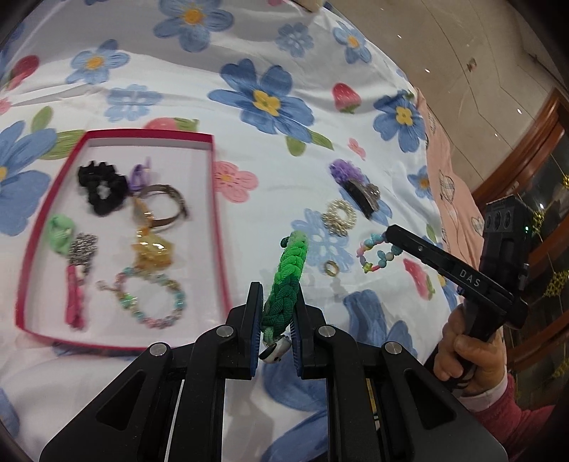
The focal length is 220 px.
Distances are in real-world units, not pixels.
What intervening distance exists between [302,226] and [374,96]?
0.61m

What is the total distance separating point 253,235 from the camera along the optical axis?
0.26 meters

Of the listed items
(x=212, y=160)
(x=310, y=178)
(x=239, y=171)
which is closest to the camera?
(x=212, y=160)

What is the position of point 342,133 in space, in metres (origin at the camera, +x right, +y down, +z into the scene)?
(0.208, -0.304, 0.594)

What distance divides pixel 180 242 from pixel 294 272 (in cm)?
15.2

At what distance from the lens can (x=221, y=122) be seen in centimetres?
35.4

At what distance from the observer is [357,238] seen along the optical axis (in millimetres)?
352

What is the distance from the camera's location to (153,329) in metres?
0.15

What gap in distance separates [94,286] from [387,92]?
35.25 inches

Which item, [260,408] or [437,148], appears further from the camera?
[437,148]

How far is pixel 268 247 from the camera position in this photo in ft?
0.86

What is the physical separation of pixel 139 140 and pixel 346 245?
1.178 ft

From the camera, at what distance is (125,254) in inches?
7.12

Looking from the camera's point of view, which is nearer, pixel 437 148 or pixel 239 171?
pixel 239 171

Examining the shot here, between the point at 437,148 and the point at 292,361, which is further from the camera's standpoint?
the point at 437,148

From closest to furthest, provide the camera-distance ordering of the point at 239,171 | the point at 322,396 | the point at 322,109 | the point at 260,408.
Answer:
the point at 260,408
the point at 322,396
the point at 239,171
the point at 322,109

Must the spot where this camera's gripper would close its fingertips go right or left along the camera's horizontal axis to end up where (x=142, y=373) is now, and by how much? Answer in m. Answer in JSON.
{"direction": "left", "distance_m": 0.044}

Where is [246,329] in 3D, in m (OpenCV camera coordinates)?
(-0.011, 0.038, 0.081)

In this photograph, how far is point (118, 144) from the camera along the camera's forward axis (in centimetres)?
24.9

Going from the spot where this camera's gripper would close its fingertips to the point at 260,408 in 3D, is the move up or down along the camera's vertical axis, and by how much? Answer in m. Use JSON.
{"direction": "down", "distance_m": 0.109}

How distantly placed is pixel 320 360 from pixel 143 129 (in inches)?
13.59

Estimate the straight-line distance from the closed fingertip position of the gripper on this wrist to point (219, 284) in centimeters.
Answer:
9.2

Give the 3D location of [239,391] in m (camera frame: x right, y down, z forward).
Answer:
(-0.027, 0.124, 0.139)

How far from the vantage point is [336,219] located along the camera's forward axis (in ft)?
1.15

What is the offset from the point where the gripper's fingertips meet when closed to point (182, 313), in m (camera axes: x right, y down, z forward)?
(-0.081, 0.036, 0.043)

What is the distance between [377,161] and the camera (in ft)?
2.10

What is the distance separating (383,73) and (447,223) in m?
0.74
